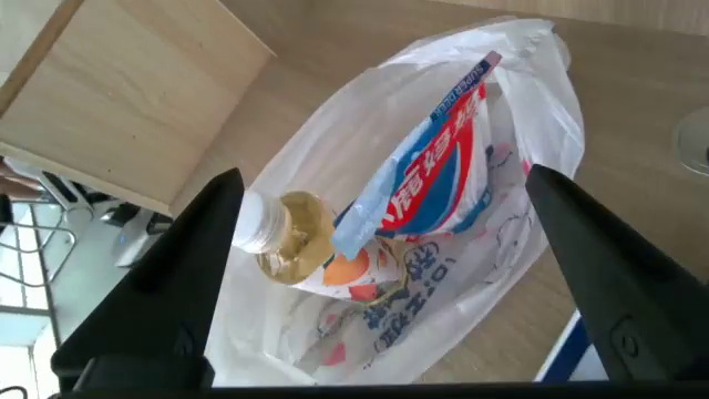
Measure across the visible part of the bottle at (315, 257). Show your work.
True span ≈ 6.1 cm
Edges: (305, 289), (331, 212)
Span in pixels = √((331 − 305)² + (289 − 212)²) = 81 px
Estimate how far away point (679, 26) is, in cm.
30.0
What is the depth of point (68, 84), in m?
0.488
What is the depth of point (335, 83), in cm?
53.2
